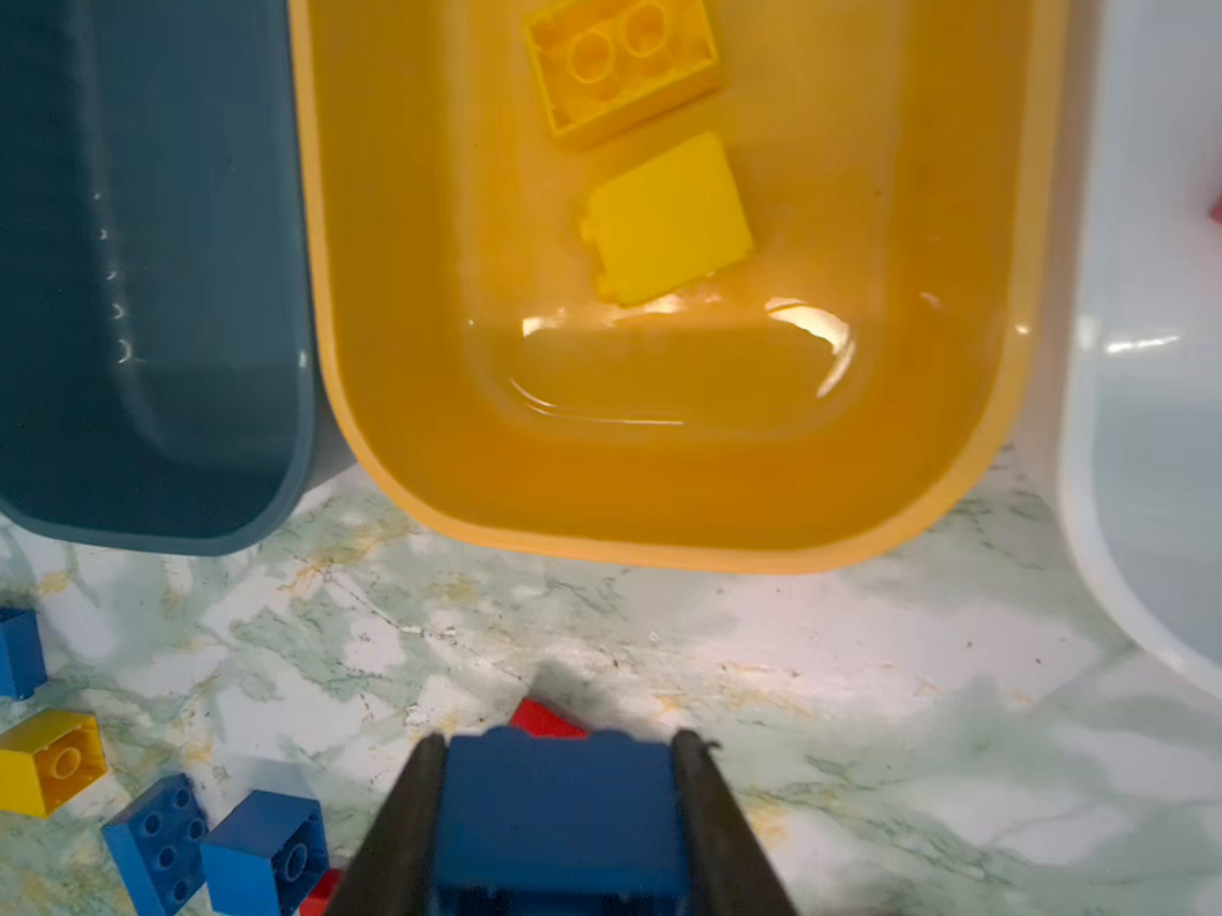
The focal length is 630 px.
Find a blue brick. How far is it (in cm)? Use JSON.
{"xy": [266, 846], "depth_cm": 26.8}
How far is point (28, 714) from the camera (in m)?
0.353
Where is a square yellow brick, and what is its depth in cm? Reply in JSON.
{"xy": [667, 229], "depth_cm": 17.1}
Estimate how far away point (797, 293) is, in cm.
19.2
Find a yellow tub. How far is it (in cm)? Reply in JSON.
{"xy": [767, 420], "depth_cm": 19.9}
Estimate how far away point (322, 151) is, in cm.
16.4
